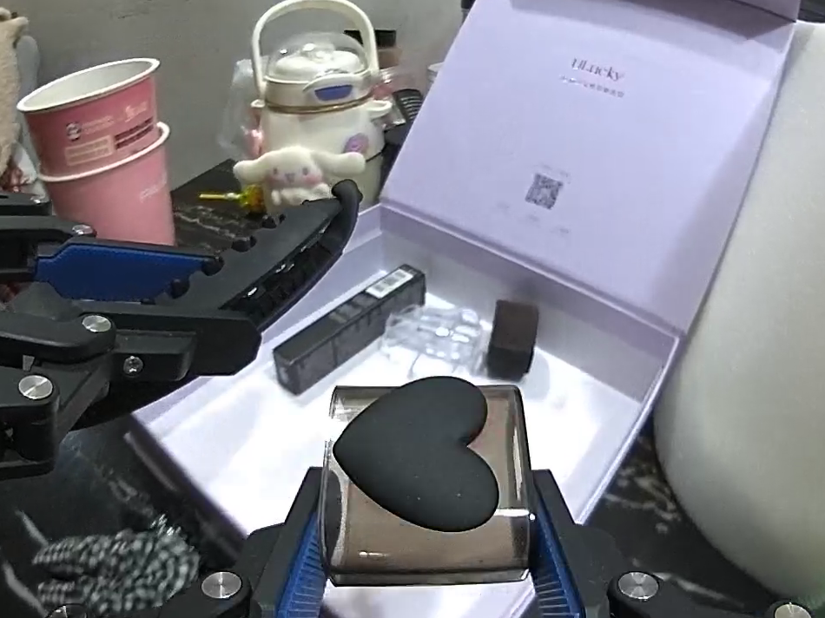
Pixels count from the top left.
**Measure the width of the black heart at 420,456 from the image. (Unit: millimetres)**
approx. 26 mm

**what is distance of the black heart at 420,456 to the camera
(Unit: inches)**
approx. 4.0 in

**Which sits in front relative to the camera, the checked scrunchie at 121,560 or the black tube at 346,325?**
the checked scrunchie

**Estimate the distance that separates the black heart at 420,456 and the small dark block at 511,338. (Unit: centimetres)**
approx. 20.4 cm

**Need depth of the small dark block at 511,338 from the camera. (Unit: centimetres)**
approx. 29.8 cm

